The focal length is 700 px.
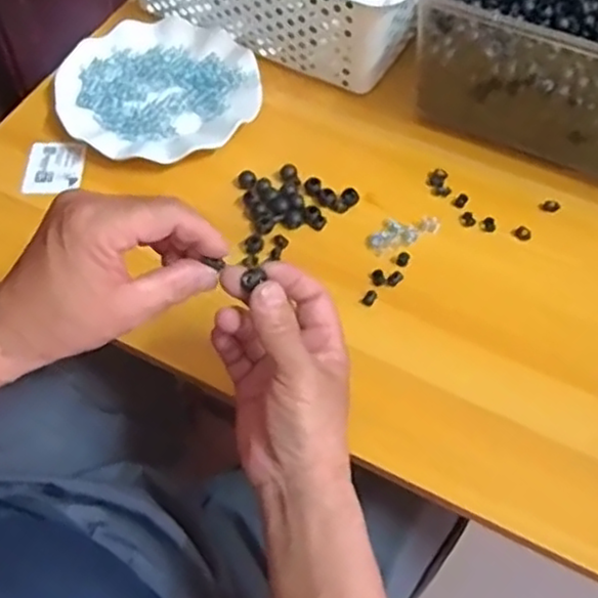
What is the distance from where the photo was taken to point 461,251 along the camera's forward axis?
1.894ft

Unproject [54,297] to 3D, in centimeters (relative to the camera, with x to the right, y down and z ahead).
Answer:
(-12.4, -0.1, 35.5)

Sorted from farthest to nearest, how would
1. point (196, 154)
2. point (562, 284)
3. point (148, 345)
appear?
point (196, 154)
point (562, 284)
point (148, 345)

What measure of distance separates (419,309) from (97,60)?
38.9cm

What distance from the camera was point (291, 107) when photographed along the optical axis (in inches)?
25.81

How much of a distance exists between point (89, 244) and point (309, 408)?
6.15 inches

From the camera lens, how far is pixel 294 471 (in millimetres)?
402

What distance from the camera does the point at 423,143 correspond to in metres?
0.638

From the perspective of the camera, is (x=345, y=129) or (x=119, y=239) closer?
(x=119, y=239)

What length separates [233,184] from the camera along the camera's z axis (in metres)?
0.609

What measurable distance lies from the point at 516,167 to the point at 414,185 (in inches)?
3.75

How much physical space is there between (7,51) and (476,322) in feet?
2.845

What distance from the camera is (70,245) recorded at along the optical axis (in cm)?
34.9

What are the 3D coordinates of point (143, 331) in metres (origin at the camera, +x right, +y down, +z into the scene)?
(-0.112, 0.023, 0.507)

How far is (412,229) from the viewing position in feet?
1.923

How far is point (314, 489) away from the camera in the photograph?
39.7 centimetres

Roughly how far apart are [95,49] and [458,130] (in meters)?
0.353

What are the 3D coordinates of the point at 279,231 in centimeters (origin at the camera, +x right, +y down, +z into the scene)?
(-1.7, -5.5, 57.7)

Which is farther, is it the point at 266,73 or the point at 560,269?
the point at 266,73

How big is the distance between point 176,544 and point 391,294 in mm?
243

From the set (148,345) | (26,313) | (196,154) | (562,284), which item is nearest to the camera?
(26,313)

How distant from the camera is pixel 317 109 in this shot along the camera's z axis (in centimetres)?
65.6
